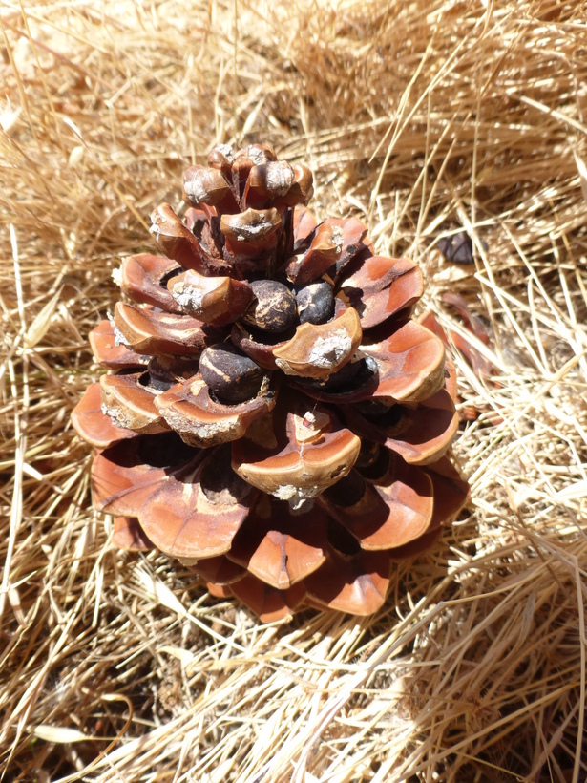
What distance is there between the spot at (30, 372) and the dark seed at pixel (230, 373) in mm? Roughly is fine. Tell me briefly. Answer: I'd say 115 millimeters.
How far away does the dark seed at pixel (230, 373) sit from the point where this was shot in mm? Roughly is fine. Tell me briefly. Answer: It's 183 millimeters away.
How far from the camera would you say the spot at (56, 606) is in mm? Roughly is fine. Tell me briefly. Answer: Maybe 237 millimeters.
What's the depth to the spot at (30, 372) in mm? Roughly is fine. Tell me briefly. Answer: 264 millimeters or so.
